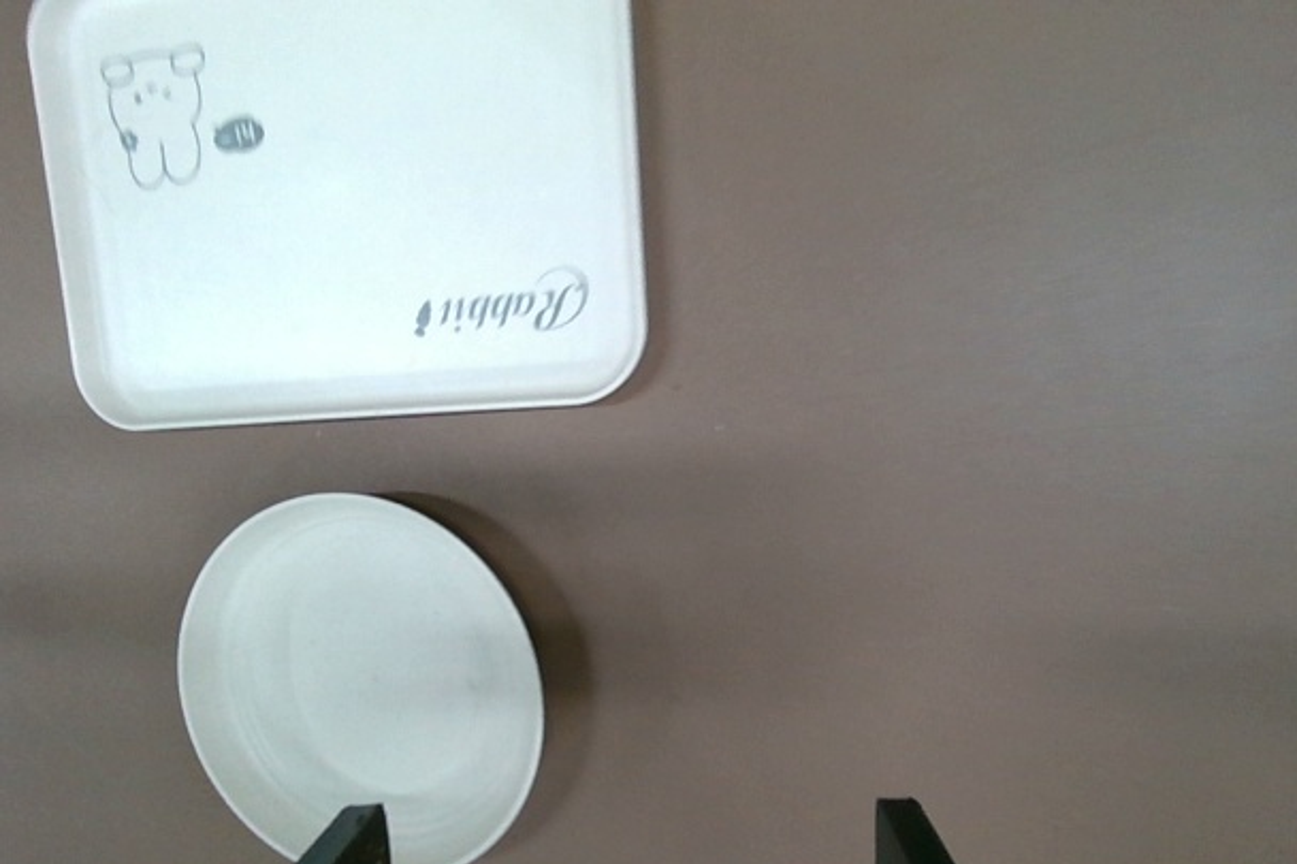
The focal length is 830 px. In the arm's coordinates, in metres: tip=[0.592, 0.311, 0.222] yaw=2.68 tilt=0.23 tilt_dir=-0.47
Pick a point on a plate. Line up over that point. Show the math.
Plate: at (333, 208)
Where the gripper would land: (768, 592)
Error right in the picture: about -0.207 m
Error up in the picture: about 0.183 m
Picture right, in the arm's axes = (cos(yaw), sin(yaw)) = (cos(2.68), sin(2.68)) = (-0.895, 0.445)
Picture up, in the arm's axes = (-sin(yaw), cos(yaw)) = (-0.445, -0.895)
Move = error right * picture right + error up * picture up = -0.207 * (-0.895, 0.445) + 0.183 * (-0.445, -0.895) = (0.104, -0.256) m
Goal = tip + move = (0.592, 0.311) + (0.104, -0.256) = (0.696, 0.055) m
Length of the move = sqrt(0.104^2 + (-0.256)^2) = 0.276 m
Lined up before moving (within 0.02 m)? 0.276 >= 0.02, so no
